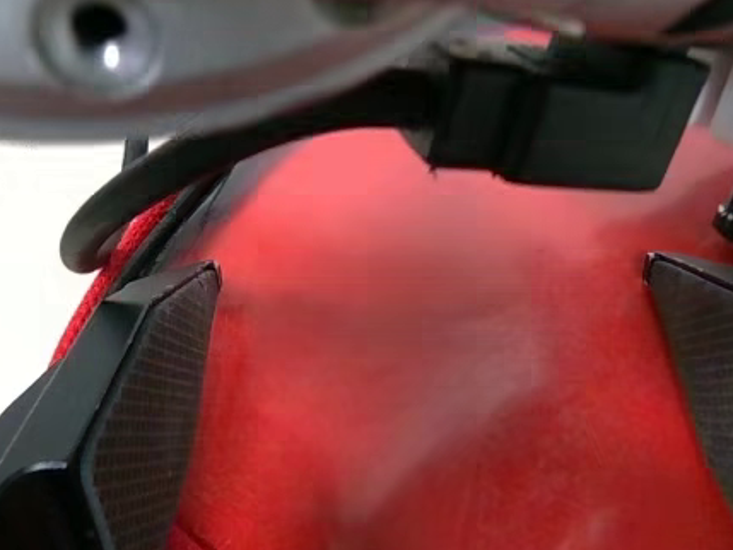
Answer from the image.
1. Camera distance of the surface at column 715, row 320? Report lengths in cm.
8.4 centimeters
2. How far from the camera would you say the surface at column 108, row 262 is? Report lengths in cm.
11.5 centimeters
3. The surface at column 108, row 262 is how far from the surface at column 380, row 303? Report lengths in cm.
4.7 centimeters
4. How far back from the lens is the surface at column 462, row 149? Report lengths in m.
0.072 meters
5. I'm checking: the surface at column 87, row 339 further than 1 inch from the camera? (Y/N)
Y
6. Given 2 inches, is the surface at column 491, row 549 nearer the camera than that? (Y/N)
N
